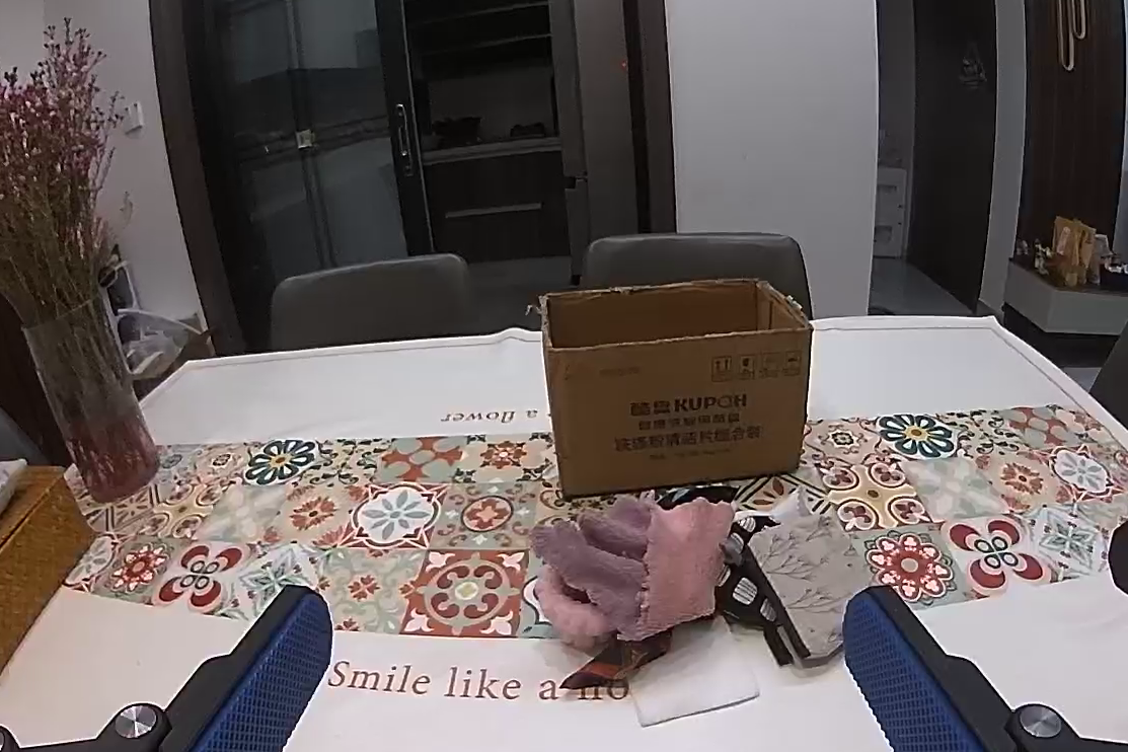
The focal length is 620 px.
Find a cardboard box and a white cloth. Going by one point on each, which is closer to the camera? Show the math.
Cardboard box: pixel (681, 380), depth ≈ 52.4 cm
White cloth: pixel (703, 673), depth ≈ 39.2 cm
Compare the depths: 39.2 < 52.4
Closer to the camera: white cloth
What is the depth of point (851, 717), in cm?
34.9
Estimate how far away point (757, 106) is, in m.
1.483
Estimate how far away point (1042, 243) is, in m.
2.249
